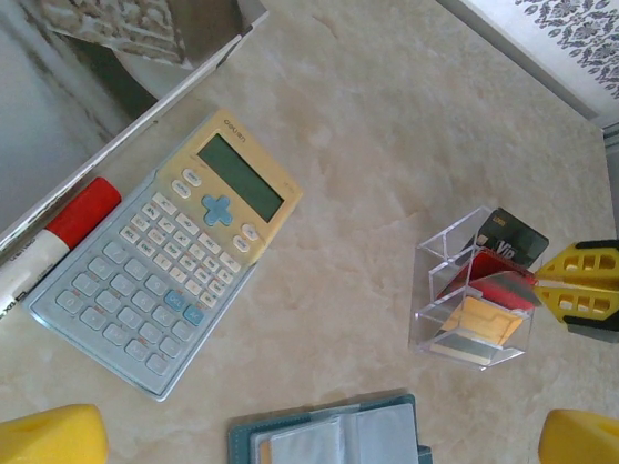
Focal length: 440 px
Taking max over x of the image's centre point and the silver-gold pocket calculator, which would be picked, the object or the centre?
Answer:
the centre
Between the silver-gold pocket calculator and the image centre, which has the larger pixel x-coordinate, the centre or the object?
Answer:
the centre
